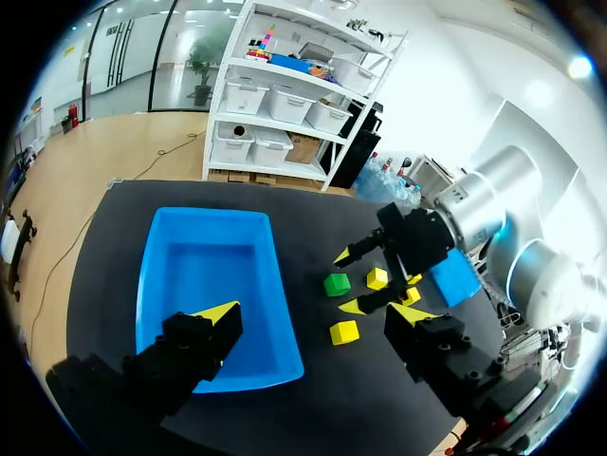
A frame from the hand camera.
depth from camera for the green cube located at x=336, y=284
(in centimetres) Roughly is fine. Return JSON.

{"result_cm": 31}

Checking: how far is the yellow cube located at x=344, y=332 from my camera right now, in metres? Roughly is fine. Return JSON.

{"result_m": 0.26}

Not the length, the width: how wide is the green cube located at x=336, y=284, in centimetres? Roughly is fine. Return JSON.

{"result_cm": 4}

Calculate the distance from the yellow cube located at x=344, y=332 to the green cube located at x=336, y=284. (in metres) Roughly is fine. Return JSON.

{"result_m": 0.08}

